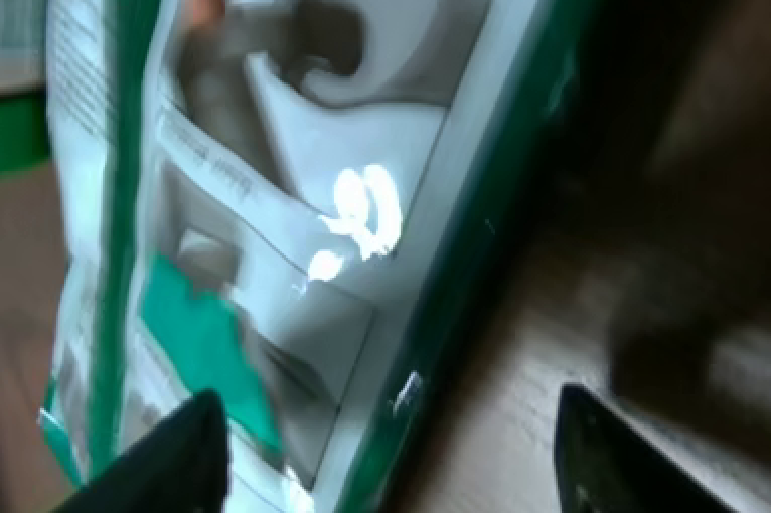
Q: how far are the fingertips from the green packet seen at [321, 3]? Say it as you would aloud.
Six centimetres.
